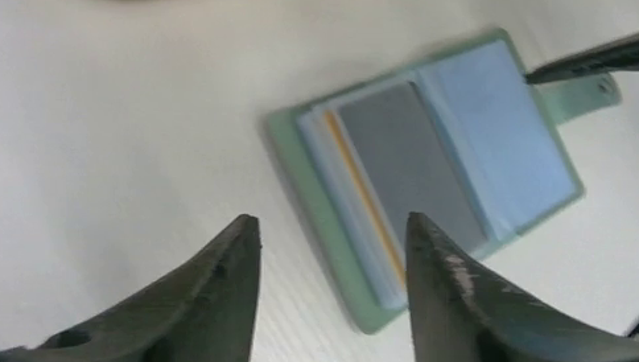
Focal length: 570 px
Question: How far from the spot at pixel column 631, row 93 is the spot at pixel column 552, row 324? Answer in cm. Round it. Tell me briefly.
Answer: Approximately 33 cm.

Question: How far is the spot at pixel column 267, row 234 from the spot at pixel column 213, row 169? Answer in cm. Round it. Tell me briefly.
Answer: Estimated: 4 cm.

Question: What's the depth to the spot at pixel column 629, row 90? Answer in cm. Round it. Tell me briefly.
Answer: That's 35 cm.

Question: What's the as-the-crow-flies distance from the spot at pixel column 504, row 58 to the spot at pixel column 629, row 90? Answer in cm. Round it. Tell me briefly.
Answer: Straight line: 11 cm.

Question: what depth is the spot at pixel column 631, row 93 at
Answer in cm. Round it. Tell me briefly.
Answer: About 35 cm.

